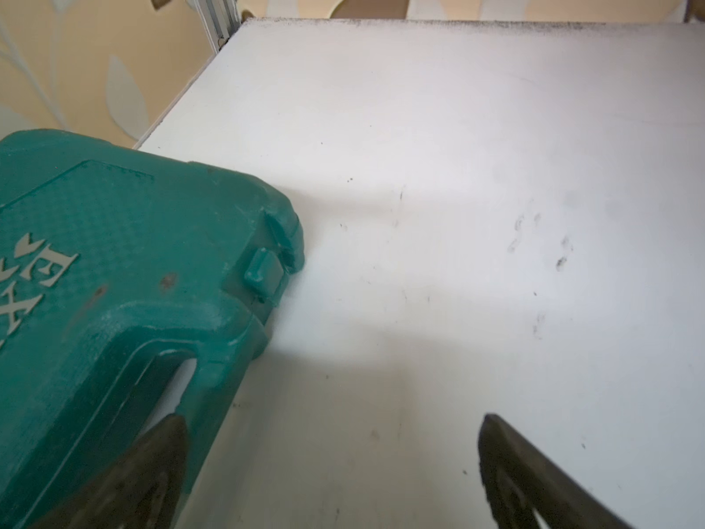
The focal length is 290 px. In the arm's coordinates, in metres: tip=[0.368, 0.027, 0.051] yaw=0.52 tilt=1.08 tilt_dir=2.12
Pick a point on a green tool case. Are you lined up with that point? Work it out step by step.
Green tool case: at (71, 298)
Spot straight below the gripper: (339, 444)
Gap right in the picture ≈ -0.104 m
Gap up in the picture ≈ 0.044 m
Picture right, in the arm's axes = (cos(yaw), sin(yaw)) = (cos(0.52), sin(0.52)) = (0.868, 0.497)
Picture up, in the arm's axes = (-sin(yaw), cos(yaw)) = (-0.497, 0.868)
Move = gap right · picture right + gap up · picture up = -0.104 · (0.868, 0.497) + 0.044 · (-0.497, 0.868) = (-0.112, -0.013) m
Target = tip + move = (0.368, 0.027) + (-0.112, -0.013) = (0.256, 0.014) m
Distance to move = √((-0.112)² + (-0.013)²) = 0.113 m
Lined up (within 0.02 m)? 0.113 ≥ 0.02, so no
